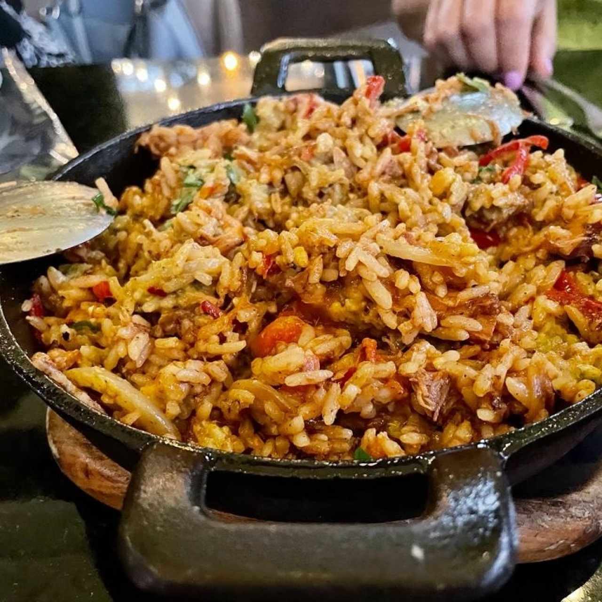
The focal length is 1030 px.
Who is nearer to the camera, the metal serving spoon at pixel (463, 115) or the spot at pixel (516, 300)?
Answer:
The spot at pixel (516, 300) sits closer.
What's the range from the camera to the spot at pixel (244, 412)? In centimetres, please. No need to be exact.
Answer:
38 cm.
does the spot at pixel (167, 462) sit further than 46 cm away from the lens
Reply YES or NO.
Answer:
NO
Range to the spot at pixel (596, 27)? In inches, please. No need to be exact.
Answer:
Somewhere near 28 in.
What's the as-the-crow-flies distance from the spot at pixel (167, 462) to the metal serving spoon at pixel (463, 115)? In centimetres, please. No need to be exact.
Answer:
Close to 23 cm.
